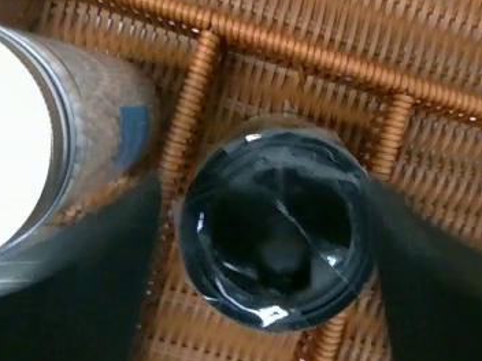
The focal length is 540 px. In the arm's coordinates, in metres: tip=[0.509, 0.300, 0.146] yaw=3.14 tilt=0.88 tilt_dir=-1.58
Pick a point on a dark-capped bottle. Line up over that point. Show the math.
Dark-capped bottle: pixel (273, 227)
Spot straight below the gripper: (263, 182)
Gap right in the picture ≈ 0.003 m
Gap up in the picture ≈ -0.013 m
Picture right, in the arm's axes = (cos(yaw), sin(yaw)) = (cos(3.14), sin(3.14)) = (-1.000, 0.002)
Picture up, in the arm's axes = (-sin(yaw), cos(yaw)) = (-0.002, -1.000)
Move = gap right × picture right + gap up × picture up = 0.003 × (-1.000, 0.002) + (-0.013) × (-0.002, -1.000) = (-0.003, 0.013) m
New position = tip + move = (0.509, 0.300) + (-0.003, 0.013) = (0.506, 0.313) m
Length of the move = √((-0.003)² + 0.013²) = 0.013 m
Lined up before the move (within 0.02 m)? 0.013 < 0.02, so yes
